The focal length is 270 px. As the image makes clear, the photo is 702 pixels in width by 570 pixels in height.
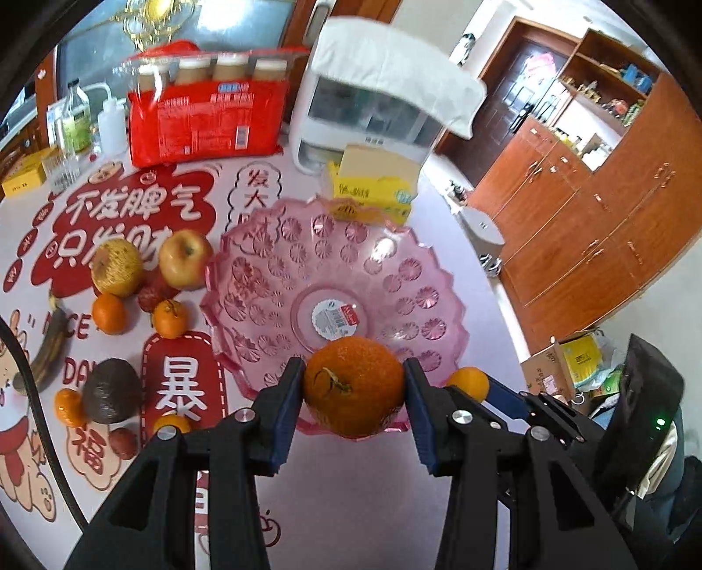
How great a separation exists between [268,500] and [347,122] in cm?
50.9

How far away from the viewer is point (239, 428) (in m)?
0.070

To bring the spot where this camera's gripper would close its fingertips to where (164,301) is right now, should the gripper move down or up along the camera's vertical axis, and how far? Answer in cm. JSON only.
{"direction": "up", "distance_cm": 3.1}

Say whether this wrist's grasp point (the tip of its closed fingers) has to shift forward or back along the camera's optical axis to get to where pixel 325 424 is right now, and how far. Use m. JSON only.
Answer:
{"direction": "back", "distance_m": 0.028}

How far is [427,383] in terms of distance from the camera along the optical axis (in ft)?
0.319

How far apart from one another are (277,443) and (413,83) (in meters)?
0.444

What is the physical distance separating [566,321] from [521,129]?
140.0cm

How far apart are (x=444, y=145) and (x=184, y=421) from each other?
11.025 feet

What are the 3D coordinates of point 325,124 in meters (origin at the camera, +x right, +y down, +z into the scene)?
(-0.037, -0.268, 0.356)

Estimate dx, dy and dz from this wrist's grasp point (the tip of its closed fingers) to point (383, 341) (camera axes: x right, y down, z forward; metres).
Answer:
(0.041, 0.016, 0.183)

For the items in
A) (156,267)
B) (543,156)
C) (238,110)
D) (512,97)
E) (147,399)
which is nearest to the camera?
(147,399)

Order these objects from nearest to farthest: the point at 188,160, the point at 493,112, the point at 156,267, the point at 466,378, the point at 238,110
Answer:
1. the point at 466,378
2. the point at 156,267
3. the point at 238,110
4. the point at 188,160
5. the point at 493,112

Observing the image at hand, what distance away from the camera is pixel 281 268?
12.05 inches

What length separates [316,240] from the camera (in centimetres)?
33.2

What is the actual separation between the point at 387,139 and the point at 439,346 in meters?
0.340

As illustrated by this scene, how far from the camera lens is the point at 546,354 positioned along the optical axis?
3.863 ft

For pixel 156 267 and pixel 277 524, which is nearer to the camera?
pixel 277 524

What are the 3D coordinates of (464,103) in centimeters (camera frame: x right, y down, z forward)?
(19.5, -32.9, 33.9)

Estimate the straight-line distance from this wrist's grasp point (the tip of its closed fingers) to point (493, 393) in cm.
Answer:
12.8

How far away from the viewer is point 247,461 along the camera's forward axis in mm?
61

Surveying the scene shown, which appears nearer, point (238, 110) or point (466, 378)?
point (466, 378)

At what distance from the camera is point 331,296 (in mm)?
330

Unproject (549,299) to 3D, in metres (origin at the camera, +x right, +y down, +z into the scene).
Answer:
(1.260, 0.012, 1.356)

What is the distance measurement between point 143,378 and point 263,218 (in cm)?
21.9

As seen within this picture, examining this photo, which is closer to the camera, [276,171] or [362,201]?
[362,201]

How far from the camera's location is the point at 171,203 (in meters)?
0.327

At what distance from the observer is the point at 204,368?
0.239 meters
